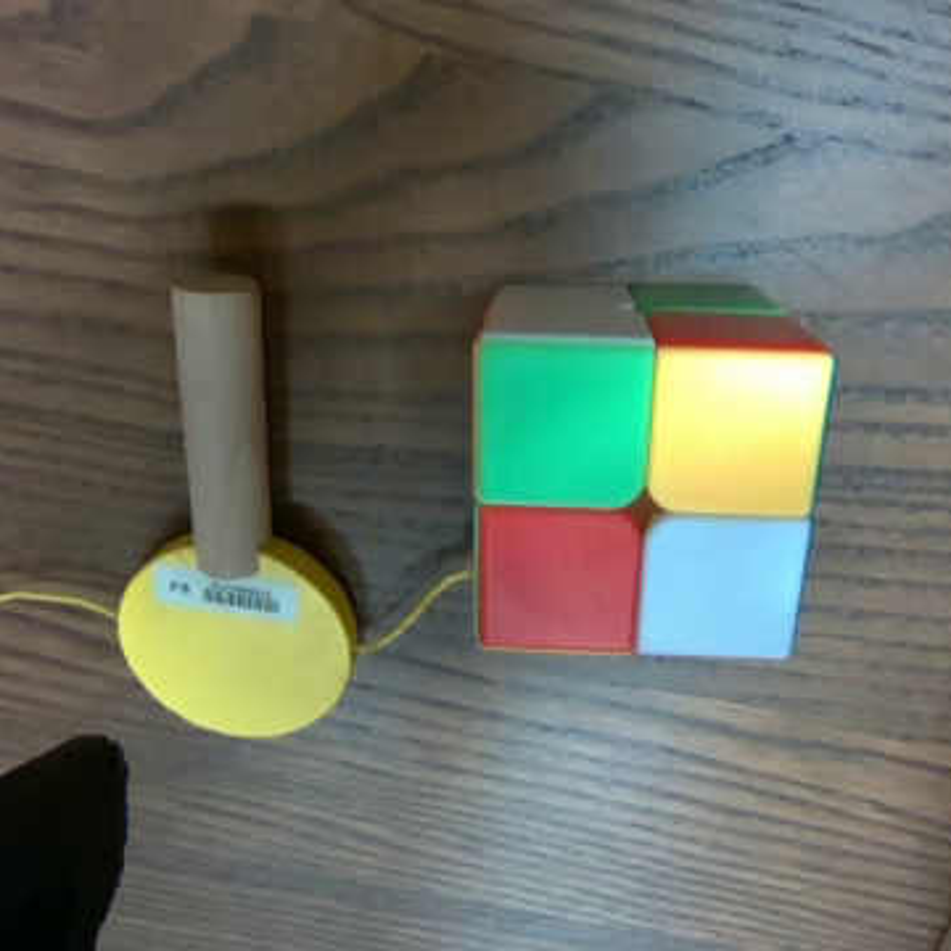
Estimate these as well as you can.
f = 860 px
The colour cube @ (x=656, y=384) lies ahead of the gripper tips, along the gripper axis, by 0.04 m.
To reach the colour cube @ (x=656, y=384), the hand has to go right.
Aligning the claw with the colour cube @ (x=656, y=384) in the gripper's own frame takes 0.02 m right and 0.03 m up.
